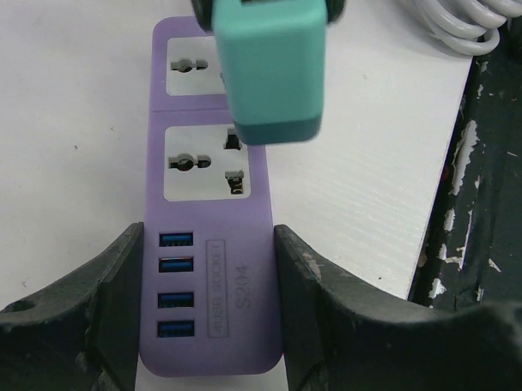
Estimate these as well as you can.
Direction to move the gripper sideways, toward the teal plug: right.
Pushing the purple socket strip to the teal plug moves it, in depth from the camera, closer
the on-screen vertical direction for getting the teal plug to the purple socket strip is down
